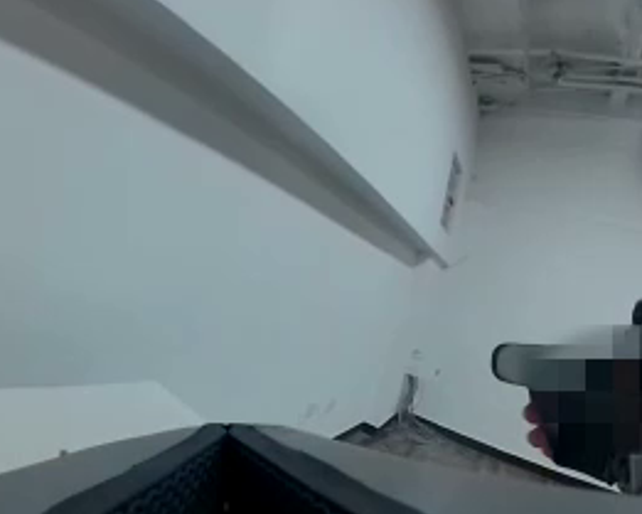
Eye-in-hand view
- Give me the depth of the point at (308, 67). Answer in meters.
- 0.981 m.
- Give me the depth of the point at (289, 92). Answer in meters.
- 0.924 m.
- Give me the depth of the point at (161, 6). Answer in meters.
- 0.552 m.
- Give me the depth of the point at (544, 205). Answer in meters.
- 3.111 m.
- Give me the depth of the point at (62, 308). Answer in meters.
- 0.653 m.
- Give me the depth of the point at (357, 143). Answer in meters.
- 1.317 m.
